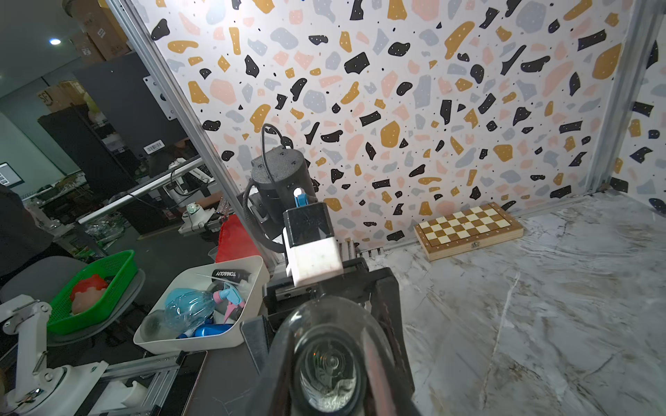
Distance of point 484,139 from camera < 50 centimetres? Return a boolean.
false
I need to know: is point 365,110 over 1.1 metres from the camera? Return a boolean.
false
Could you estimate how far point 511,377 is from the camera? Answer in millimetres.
around 402 millimetres
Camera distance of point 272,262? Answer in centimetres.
around 80.3 centimetres
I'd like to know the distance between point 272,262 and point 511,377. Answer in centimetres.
around 65.4 centimetres
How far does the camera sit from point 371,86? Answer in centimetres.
around 57.9 centimetres
